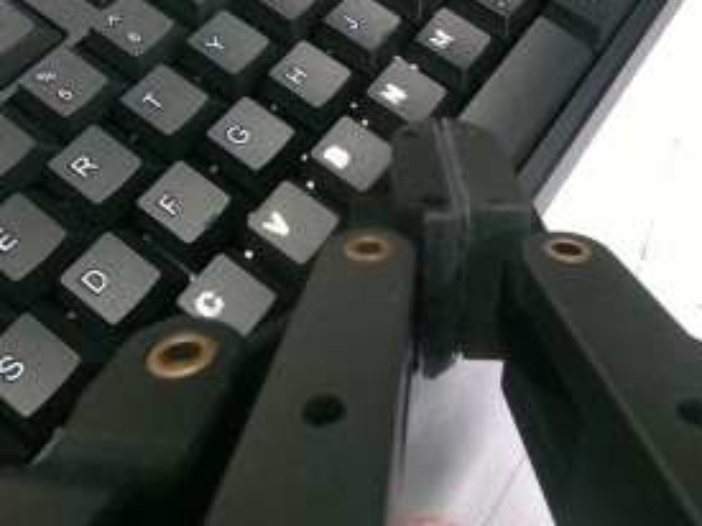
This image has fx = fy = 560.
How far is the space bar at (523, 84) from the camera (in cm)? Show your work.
Actual size ≈ 1.6 cm
Edges: (501, 67), (557, 111)
Size in the image = √((557 − 501)² + (111 − 67)²) = 71 px
Depth = focal length × actual size ÷ size in the image = 560 × 1.6 ÷ 71 = 12.6 cm
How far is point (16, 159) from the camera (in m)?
0.106
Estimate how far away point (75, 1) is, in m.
0.124
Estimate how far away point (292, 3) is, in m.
0.124
